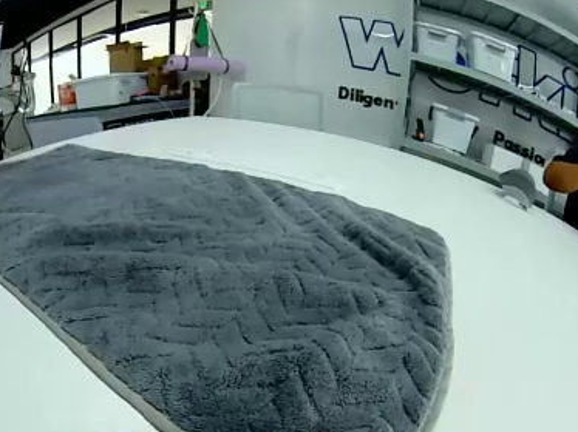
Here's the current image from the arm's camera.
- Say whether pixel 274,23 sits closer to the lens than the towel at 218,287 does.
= no
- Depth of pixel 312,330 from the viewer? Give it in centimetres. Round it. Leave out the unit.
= 16
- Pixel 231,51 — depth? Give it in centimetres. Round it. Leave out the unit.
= 254
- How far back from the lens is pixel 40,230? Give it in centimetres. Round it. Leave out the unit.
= 23
